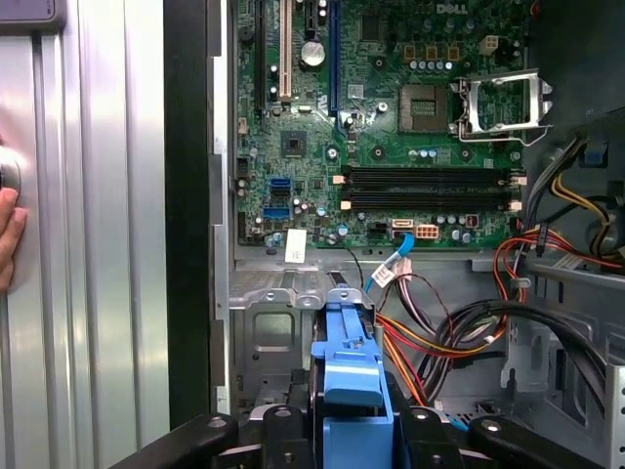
> Please tell me whether the point at (x=449, y=123) or the point at (x=576, y=360) is farther from the camera.
the point at (x=449, y=123)
> how far away is the point at (x=108, y=231) from the point at (x=17, y=95)
Measure in centimeters.
14.3 centimetres
> What is the depth value of the point at (x=321, y=15) (centimeters)?
31.4 centimetres
> Less than 70 centimetres from the camera: is that where the point at (x=108, y=231) is? True or false?
true
> Judge whether the point at (x=289, y=138) lies more than 70 centimetres away from the camera. True or false?
false
> Check whether the distance from the camera to the point at (x=141, y=390) is below 65 centimetres. True or false?
true
> Tell me the distance from the viewpoint to the point at (x=17, y=95). Measure in centimeters.
33.7 centimetres
